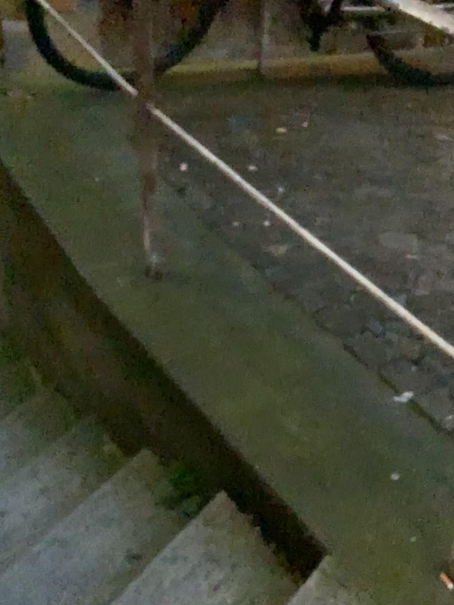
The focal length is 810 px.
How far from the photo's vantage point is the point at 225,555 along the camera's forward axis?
5.48 feet

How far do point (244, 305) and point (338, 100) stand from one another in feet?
4.02

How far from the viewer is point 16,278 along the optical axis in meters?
2.99

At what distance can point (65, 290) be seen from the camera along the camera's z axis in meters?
2.48

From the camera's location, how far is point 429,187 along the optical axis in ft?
8.21

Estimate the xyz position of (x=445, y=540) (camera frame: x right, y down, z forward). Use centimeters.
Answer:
(41, 44, 148)

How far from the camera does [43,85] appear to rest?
293 centimetres

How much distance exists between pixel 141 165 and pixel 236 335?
78 cm

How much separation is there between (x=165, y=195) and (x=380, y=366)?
82 cm

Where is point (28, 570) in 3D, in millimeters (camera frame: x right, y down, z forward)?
(-459, 620, 1873)

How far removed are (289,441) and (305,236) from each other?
0.46m

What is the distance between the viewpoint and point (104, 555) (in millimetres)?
1864

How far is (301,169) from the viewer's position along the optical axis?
2.56 m

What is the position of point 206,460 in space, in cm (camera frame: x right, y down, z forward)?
(-5, 37, 190)

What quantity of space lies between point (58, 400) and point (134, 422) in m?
0.61

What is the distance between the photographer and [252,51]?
9.98 feet

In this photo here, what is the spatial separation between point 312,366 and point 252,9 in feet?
5.23

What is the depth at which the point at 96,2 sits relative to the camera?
2542mm
